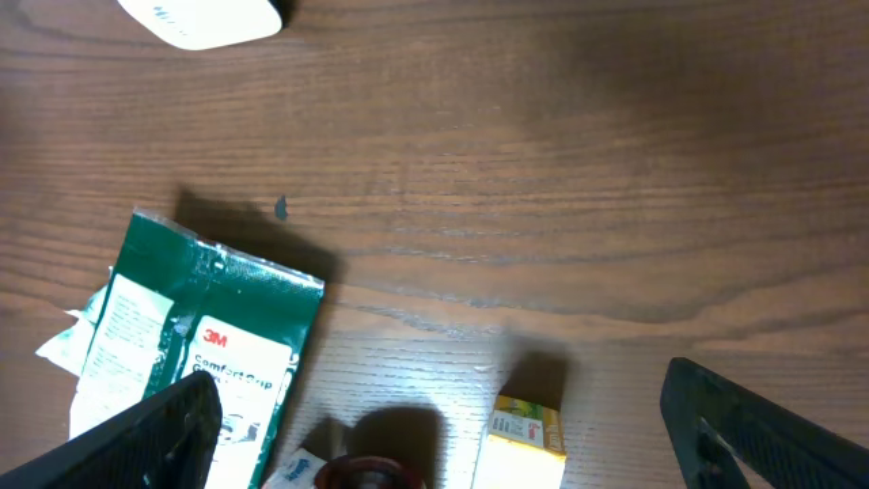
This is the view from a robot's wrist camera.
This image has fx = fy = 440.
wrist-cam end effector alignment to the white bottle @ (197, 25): 15.2 cm left, then 8.2 cm up.
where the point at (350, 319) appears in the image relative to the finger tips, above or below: Above.
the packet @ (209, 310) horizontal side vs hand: Left.
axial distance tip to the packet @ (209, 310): 15.3 cm.
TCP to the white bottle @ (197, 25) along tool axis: 24.1 cm.
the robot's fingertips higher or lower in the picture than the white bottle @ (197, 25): Lower.
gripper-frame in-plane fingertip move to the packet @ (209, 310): 13.5 cm left, then 7.7 cm down.
